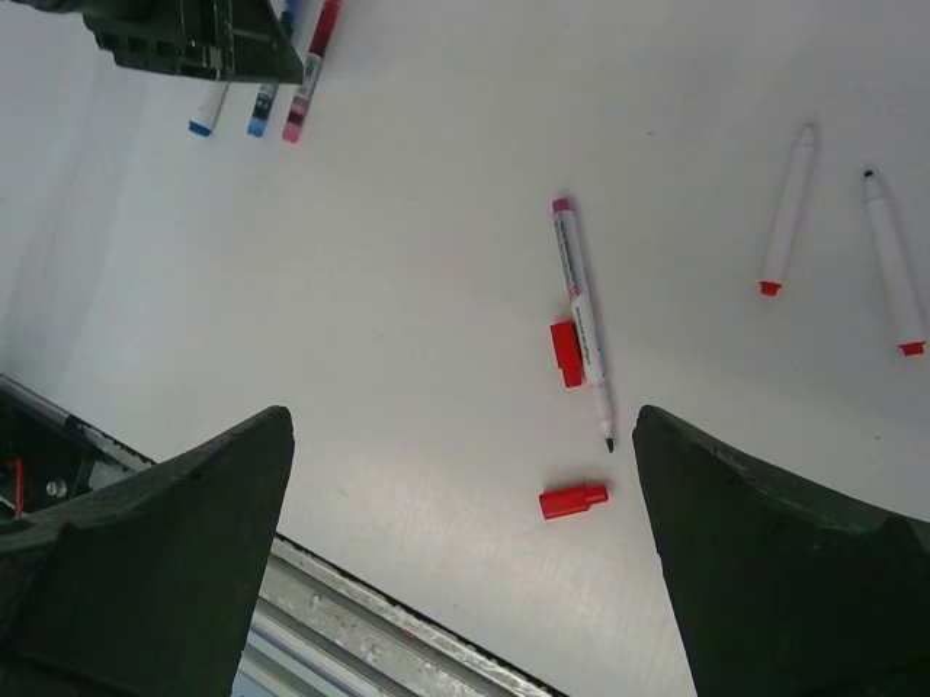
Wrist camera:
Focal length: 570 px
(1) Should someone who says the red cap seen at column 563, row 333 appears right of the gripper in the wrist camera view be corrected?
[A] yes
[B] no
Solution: B
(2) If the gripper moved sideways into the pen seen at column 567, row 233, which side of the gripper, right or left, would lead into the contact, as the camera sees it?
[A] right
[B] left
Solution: A
